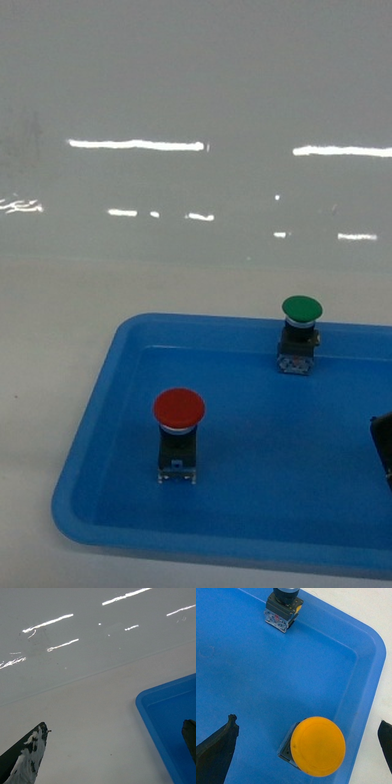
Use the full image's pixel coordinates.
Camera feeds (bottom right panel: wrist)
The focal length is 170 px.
Does the yellow-capped push button @ (318, 746) fit in 0.02 m of space side to side? Answer: nope
What depth would a depth sensor at the camera report for the yellow-capped push button @ (318, 746)? Answer: about 0.110 m
